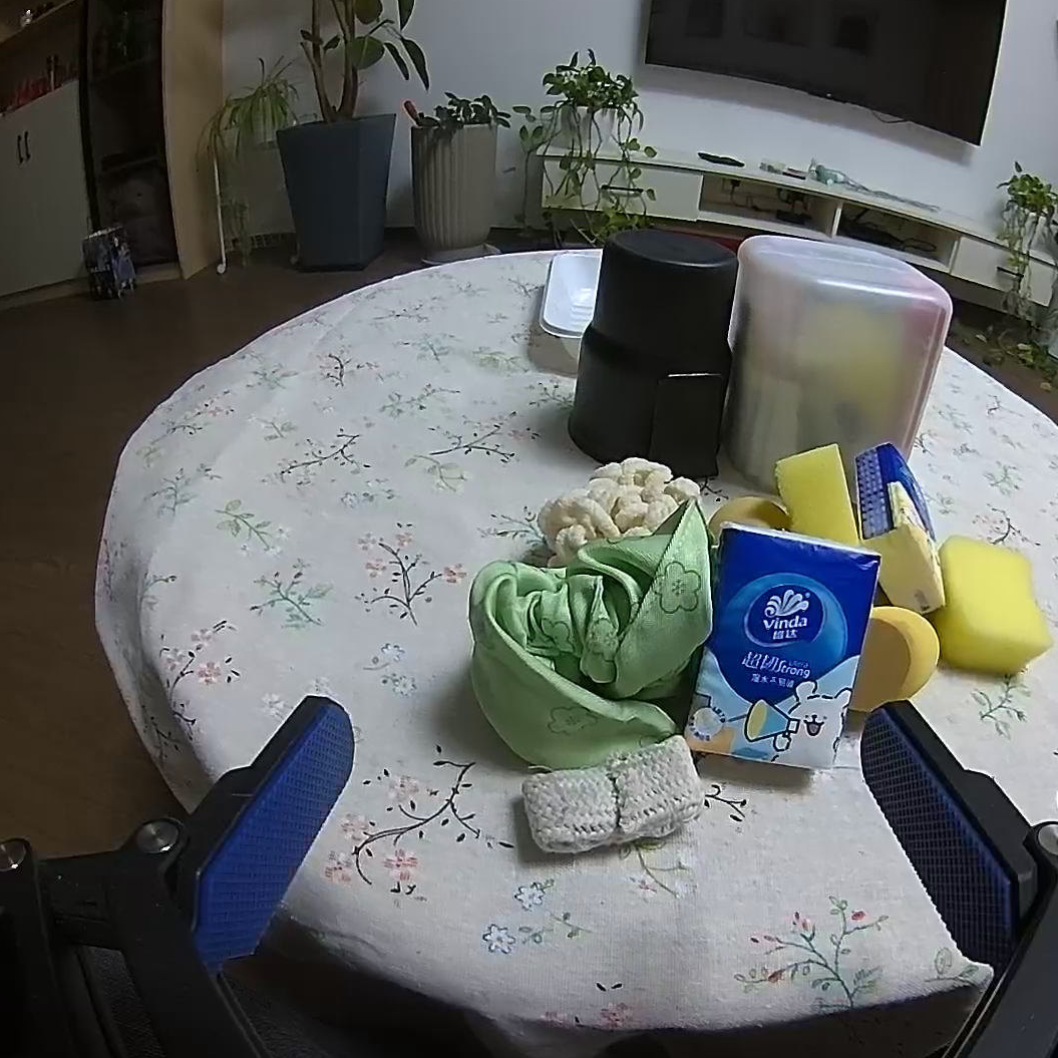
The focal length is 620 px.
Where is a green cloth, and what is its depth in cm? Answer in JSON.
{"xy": [584, 642], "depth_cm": 17.4}
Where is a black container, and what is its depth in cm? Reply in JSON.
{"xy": [656, 352], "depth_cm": 28.8}
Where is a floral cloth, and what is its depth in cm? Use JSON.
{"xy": [305, 510], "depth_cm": 27.7}
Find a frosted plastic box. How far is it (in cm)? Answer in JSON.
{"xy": [839, 330], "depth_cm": 26.2}
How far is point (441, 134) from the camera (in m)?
1.552
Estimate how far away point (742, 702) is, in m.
0.185
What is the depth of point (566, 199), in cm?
172.1
